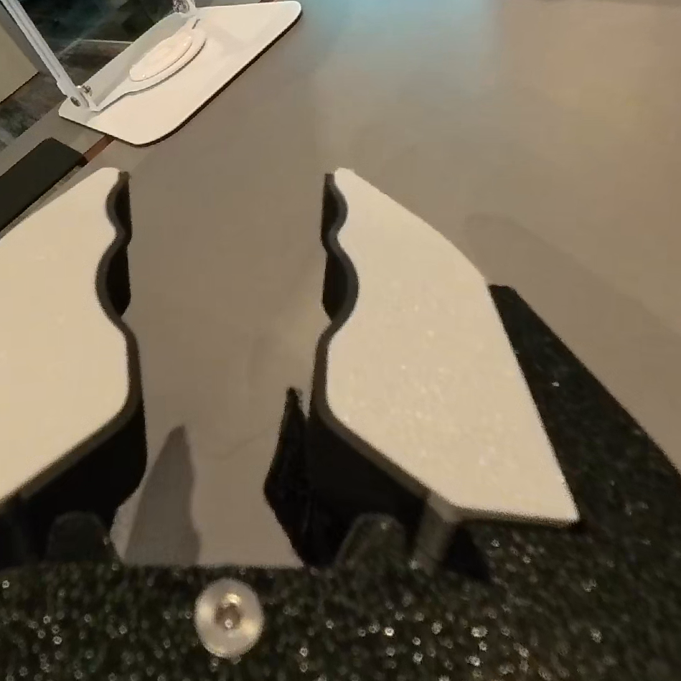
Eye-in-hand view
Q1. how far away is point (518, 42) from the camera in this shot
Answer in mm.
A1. 270 mm.

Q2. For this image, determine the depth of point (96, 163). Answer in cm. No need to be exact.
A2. 38 cm.

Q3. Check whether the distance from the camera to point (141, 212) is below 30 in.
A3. Yep.

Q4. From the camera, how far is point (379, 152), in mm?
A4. 261 mm.

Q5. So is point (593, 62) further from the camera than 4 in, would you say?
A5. Yep.

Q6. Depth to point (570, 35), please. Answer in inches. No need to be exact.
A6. 10 in.

